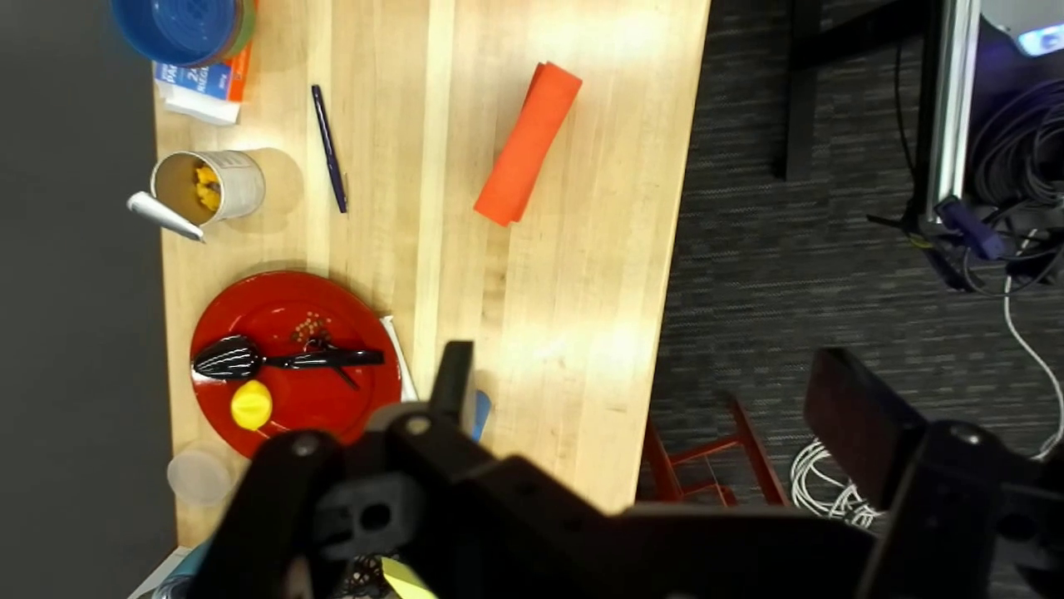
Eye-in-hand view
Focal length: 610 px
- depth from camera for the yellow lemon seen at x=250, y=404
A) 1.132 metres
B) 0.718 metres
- B)
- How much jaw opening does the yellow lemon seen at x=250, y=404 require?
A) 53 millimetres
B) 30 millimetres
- A)
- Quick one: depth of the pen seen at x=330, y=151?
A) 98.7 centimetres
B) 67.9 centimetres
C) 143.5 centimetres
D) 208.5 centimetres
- B)
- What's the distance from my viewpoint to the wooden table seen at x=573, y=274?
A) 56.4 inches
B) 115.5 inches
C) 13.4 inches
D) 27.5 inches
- D)
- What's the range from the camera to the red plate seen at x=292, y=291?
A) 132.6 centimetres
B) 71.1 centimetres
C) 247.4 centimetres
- B)
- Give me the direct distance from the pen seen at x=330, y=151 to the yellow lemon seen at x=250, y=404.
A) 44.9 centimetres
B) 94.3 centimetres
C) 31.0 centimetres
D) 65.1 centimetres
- C)
